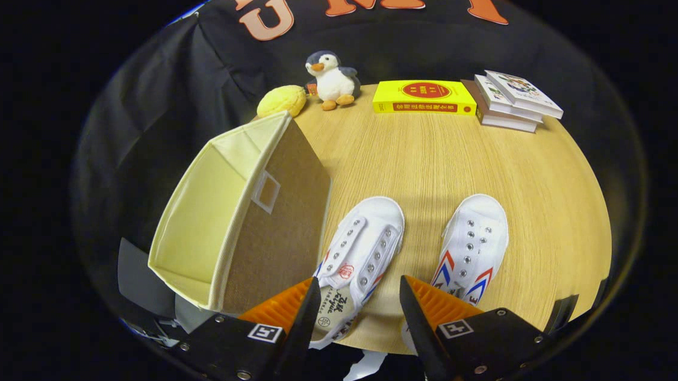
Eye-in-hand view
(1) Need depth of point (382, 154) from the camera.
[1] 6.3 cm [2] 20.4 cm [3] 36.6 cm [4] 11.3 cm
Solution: 3
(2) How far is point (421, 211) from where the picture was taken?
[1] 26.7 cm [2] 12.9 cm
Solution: 1
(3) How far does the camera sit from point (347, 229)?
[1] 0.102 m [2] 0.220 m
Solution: 2
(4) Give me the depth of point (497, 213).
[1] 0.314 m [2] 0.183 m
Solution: 2
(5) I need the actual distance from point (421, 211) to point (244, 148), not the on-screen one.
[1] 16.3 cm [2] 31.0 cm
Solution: 2
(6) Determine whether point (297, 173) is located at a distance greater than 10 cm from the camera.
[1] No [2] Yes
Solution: 2
